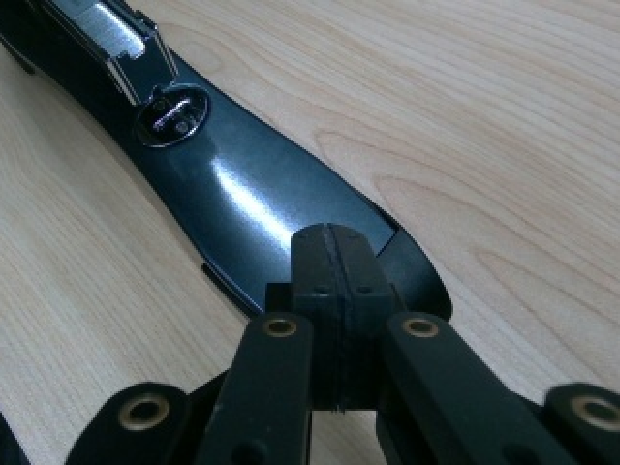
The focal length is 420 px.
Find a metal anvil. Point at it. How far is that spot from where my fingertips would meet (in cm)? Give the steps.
Where the fingertips would meet: at (323, 256), depth ≈ 11.2 cm
Metal anvil: at (169, 115), depth ≈ 14.3 cm
Ahead = object depth − fingertip depth = 14.3 − 11.2 = 3.1 cm
Right of the fingertips ≈ -5.0 cm
Down from the fingertips ≈ -4.6 cm
Total distance = √(ahead² + right² + down²) = √(3.1² + (-5.0)² + (-4.6)²) = 7.5 cm
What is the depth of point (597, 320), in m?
0.116
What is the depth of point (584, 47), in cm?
15.7
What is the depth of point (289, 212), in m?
0.125
